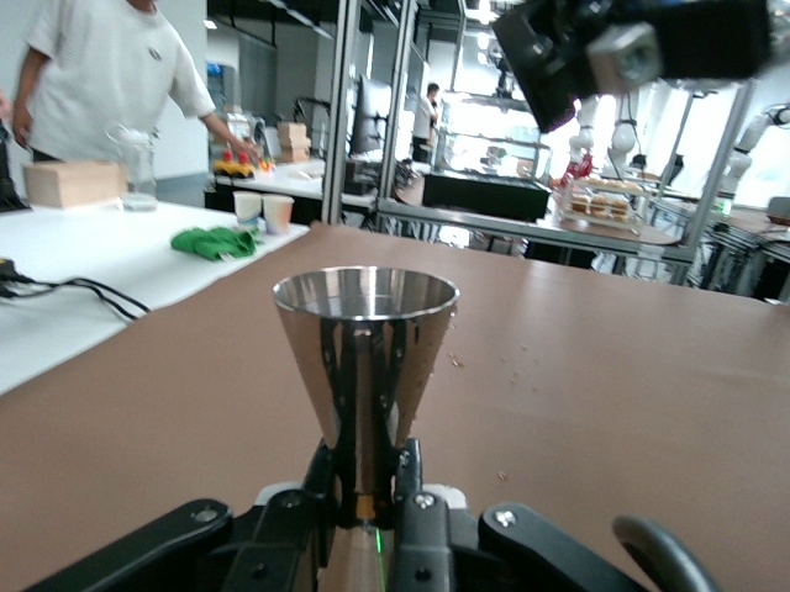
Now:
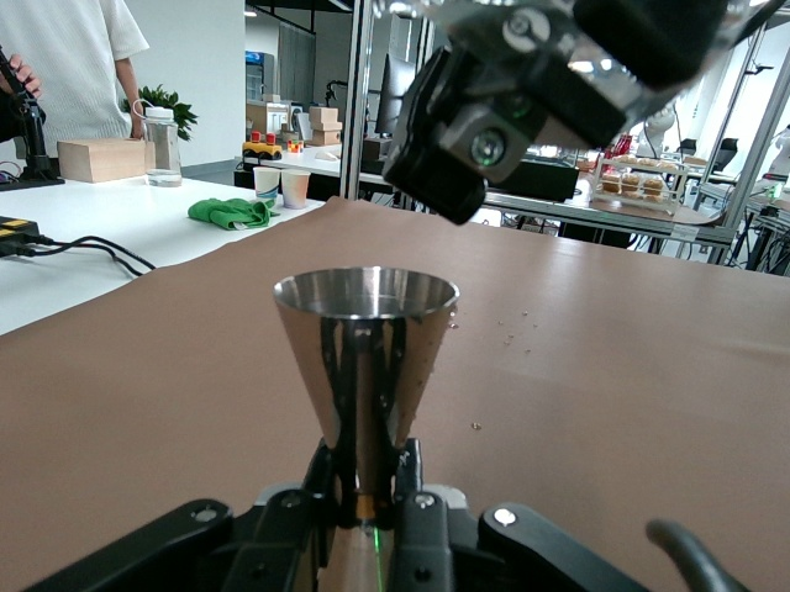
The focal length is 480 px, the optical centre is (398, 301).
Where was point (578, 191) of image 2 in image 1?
[548, 211]
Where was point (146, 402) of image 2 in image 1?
[168, 469]
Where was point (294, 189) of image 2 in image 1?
[277, 215]
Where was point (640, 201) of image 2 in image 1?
[607, 221]
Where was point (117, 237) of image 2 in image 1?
[99, 273]
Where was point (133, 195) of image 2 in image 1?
[108, 222]
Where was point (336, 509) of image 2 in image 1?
on the gripper
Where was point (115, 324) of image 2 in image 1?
[117, 378]
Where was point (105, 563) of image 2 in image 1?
on the gripper
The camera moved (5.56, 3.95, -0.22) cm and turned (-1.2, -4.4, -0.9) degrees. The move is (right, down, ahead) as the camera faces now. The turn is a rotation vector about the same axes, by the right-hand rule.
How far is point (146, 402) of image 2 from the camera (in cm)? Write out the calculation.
In image 1: (168, 469)
Lens distortion: small
Corrected for the turn = (168, 469) rotated by (1.2, 4.4, 0.9) degrees = (211, 449)
Disparity in x = 211 - 146 = 65 px
Pixels from centre = 211 - 398 = -187 px
Depth = (focal length * move right - pixels from centre * move ahead) / disparity = (480 * 5.56 - (-187) * (-0.22)) / 65 = (2668.8 - 41.14) / 65 = 2627.66 / 65 = 40.4 cm
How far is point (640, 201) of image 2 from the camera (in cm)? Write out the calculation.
In image 1: (607, 221)
Lens distortion: small
Corrected for the turn = (607, 221) rotated by (1.2, 4.4, 0.9) degrees = (655, 211)
Disparity in x = 655 - 640 = 15 px
Pixels from centre = 655 - 398 = 257 px
Depth = (focal length * move right - pixels from centre * move ahead) / disparity = (480 * 5.56 - 257 * (-0.22)) / 15 = (2668.8 - (-56.54)) / 15 = 2725.34 / 15 = 181.7 cm
